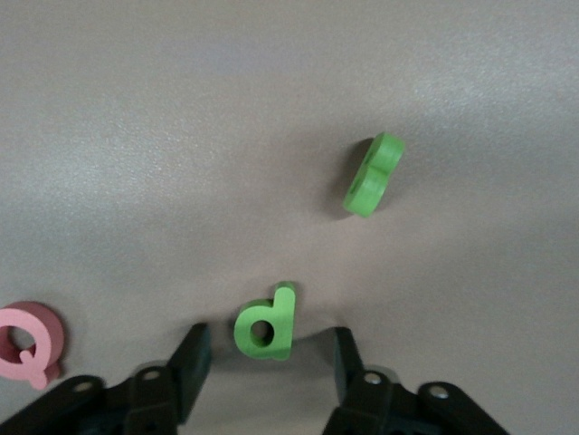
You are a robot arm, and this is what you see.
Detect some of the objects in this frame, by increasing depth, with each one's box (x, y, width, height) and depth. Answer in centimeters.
1. green foam number: [343, 132, 61, 86]; 12.0 cm
2. green foam number: [234, 282, 62, 79]; 14.3 cm
3. pink letter Q: [0, 302, 64, 88]; 14.8 cm

